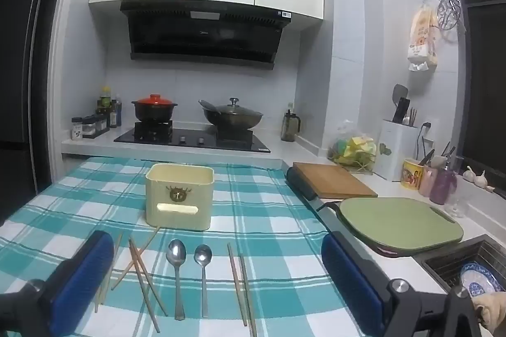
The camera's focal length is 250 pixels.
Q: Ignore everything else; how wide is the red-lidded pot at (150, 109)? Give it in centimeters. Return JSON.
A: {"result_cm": 20.4}
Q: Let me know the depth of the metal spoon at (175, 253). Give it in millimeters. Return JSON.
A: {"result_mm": 475}
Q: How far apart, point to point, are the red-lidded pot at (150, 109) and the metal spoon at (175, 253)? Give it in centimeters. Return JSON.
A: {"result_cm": 92.4}
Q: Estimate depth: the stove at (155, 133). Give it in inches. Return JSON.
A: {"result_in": 50.3}
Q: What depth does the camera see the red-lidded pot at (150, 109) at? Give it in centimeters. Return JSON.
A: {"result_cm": 124.8}
